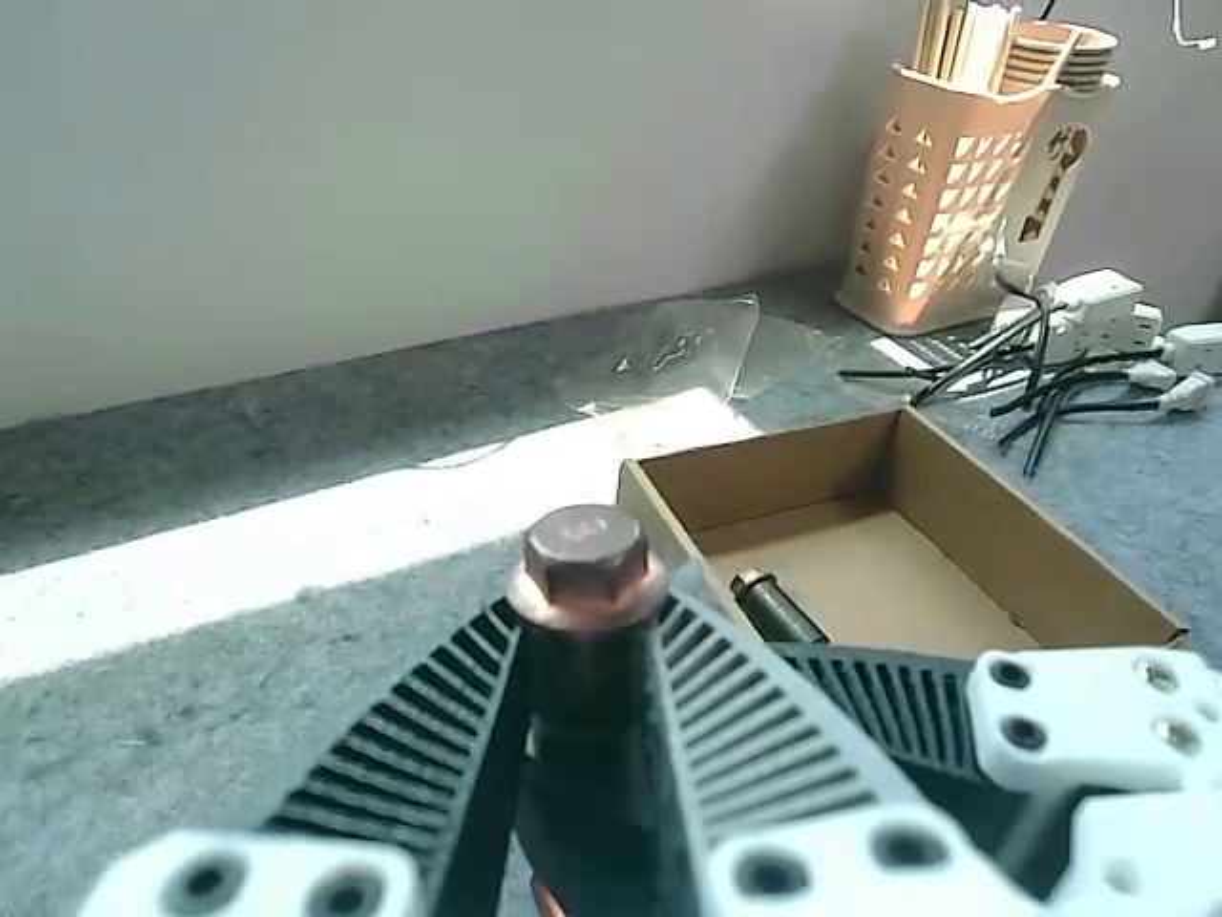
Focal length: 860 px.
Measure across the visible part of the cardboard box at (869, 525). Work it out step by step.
Physical size ≈ 18.7 cm
Edge pixels: (619, 496), (1095, 552)
Size in the image = sqrt((1095 - 619)^2 + (552 - 496)^2) = 479 px
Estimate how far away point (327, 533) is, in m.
0.382
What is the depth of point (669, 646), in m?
0.102
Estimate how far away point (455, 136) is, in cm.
46.8
